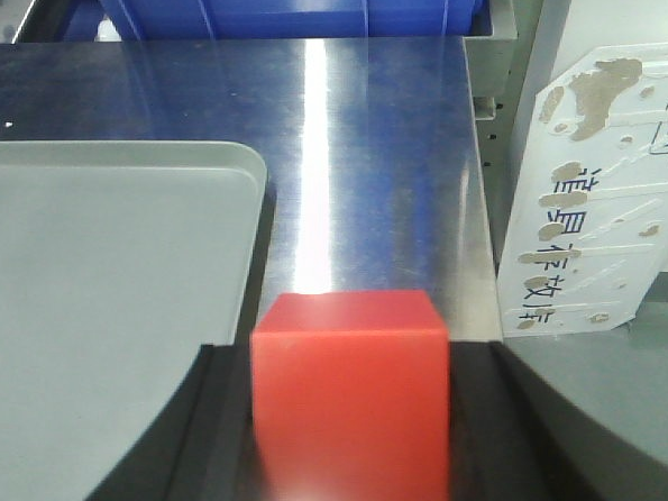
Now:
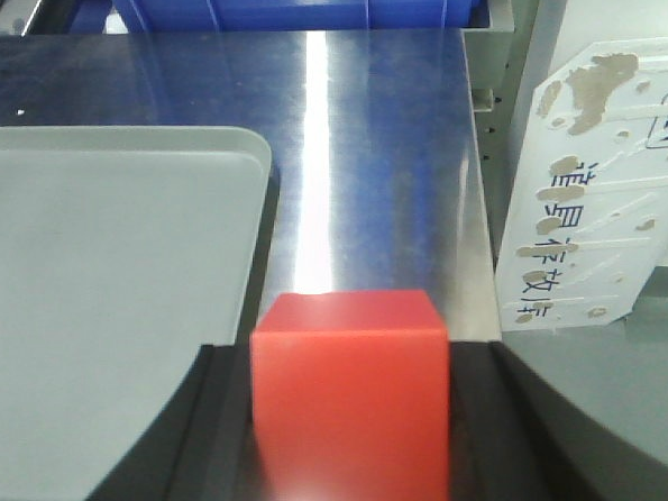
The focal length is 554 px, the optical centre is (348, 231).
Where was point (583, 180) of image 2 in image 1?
[586, 186]
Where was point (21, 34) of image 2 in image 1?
[12, 42]
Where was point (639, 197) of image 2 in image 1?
[642, 203]
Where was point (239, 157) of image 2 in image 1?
[234, 173]
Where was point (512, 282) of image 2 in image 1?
[513, 288]
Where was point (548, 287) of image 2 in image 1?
[550, 293]
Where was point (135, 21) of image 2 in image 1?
[128, 29]
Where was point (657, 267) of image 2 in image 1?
[660, 273]
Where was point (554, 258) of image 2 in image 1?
[556, 265]
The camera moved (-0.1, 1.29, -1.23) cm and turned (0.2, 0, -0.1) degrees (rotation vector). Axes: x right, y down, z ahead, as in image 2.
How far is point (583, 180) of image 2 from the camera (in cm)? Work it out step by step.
Match in image 1: (586, 186)
Lens distortion: small
With the camera's turn undone = (586, 186) rotated by (-0.2, 0, 0.1) degrees = (586, 188)
Shift in y = 188 - 180 = 8 px, too small to triangulate
Depth ~ 84.9 cm
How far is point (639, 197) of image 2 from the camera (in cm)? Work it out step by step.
Match in image 1: (642, 203)
Lens distortion: small
With the camera's turn undone = (642, 203) rotated by (-0.2, 0, 0.1) degrees = (642, 205)
Shift in y = 205 - 197 = 8 px, too small to triangulate
Depth ~ 88.1 cm
